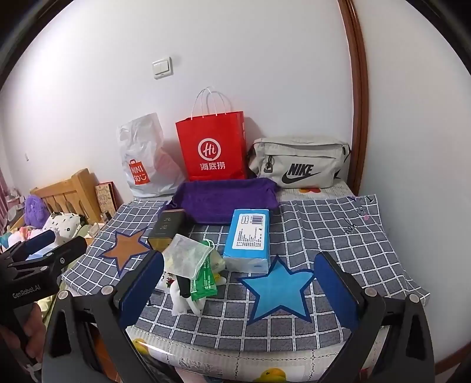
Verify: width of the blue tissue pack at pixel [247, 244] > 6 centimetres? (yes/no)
Yes

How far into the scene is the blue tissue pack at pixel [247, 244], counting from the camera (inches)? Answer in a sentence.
The distance between the lens and the blue tissue pack at pixel [247, 244] is 14.3 inches.

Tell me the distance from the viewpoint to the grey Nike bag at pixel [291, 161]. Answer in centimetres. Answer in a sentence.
The camera sees the grey Nike bag at pixel [291, 161] at a depth of 60.1 centimetres.

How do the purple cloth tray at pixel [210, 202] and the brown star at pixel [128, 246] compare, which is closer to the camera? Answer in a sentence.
Looking at the purple cloth tray at pixel [210, 202] and the brown star at pixel [128, 246], what sits nearer the lens is the brown star.

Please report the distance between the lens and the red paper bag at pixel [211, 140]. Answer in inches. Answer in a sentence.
The red paper bag at pixel [211, 140] sits 23.9 inches from the camera.

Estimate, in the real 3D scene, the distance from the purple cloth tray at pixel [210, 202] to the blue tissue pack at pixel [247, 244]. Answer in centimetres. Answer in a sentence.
The straight-line distance between the purple cloth tray at pixel [210, 202] and the blue tissue pack at pixel [247, 244] is 28.6 centimetres.

